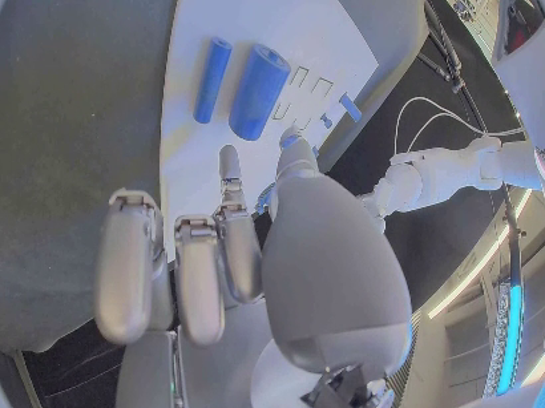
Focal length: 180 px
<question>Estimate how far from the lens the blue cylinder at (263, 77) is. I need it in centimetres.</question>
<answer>12.1 centimetres.</answer>
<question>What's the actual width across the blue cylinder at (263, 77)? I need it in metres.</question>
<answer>0.030 metres.</answer>
